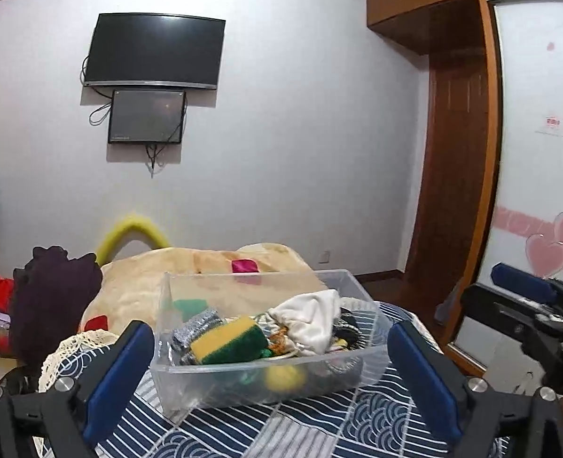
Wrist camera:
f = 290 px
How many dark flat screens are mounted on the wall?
Two

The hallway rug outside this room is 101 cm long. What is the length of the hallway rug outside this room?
The hallway rug is 101 cm long.

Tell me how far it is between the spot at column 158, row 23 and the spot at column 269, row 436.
~171.1 centimeters

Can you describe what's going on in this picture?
A clear plastic bin of assorted items sits on a blue and white patterned cloth in a room, with black gripper parts visible at the edges of the view.

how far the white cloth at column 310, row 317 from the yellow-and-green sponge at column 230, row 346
~10.1 centimeters

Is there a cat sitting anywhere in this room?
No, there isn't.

